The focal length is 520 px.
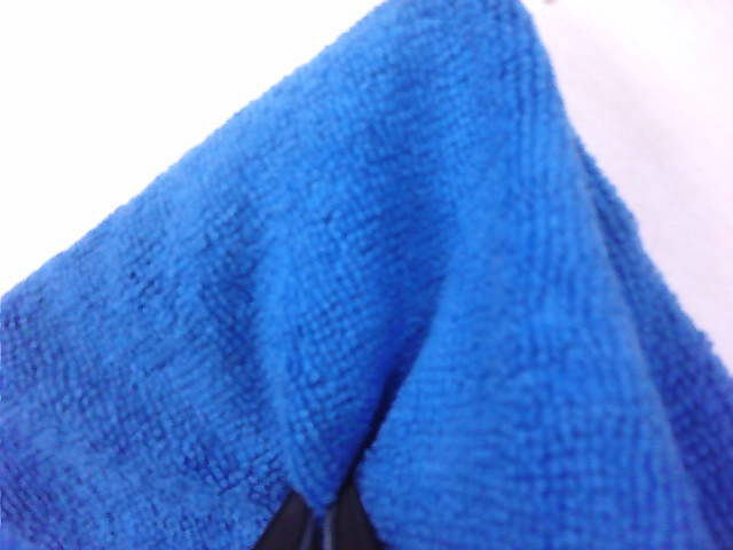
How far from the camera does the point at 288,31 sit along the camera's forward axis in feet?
0.40

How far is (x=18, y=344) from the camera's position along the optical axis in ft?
0.35

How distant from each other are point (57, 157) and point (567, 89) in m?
0.12

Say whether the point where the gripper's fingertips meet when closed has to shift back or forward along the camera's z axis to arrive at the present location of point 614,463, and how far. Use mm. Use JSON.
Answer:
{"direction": "back", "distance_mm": 23}

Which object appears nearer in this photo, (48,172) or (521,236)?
(521,236)

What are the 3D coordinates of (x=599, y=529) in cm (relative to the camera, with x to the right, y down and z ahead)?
(3.1, 3.6, 7.3)

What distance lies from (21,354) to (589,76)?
12.8 cm

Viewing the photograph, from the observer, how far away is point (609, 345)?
0.248 ft

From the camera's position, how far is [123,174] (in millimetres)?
131

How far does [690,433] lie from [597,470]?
0.78 inches

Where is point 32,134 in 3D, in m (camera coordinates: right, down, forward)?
(-0.091, -0.037, 0.139)

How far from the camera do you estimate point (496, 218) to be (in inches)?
3.37

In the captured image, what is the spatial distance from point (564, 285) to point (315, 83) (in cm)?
5.5

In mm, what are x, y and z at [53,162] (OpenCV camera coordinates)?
(-83, -29, 137)

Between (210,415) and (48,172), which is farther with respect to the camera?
(48,172)

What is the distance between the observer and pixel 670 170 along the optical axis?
99 millimetres

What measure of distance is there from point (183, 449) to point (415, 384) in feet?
0.16

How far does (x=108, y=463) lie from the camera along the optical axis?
0.11 meters

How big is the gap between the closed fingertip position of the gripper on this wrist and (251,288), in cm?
3.7

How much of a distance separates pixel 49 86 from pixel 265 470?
4.57 inches

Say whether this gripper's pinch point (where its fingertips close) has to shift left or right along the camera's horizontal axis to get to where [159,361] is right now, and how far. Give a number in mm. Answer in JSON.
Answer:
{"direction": "left", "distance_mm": 32}

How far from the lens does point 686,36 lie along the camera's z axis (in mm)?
100

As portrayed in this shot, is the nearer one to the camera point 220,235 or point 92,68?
point 220,235

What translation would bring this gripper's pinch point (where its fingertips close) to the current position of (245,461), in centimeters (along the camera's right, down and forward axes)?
(-1.5, -0.2, 0.3)

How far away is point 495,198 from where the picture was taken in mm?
86
